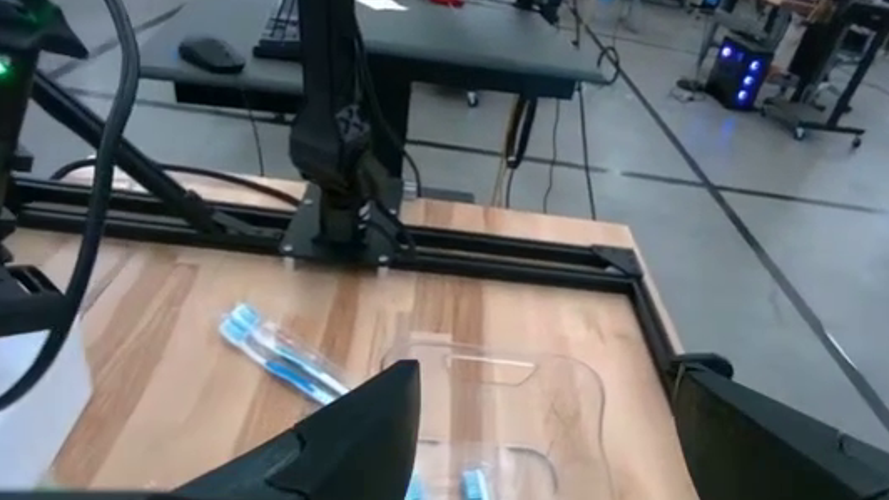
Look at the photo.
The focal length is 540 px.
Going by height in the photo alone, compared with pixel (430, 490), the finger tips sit higher.
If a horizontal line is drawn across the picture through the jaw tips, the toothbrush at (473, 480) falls below it.
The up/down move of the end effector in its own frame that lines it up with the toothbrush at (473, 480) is 0.246 metres down.
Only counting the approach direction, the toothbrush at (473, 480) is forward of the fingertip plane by 0.267 metres.
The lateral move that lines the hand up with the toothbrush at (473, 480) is 0.031 metres to the left.
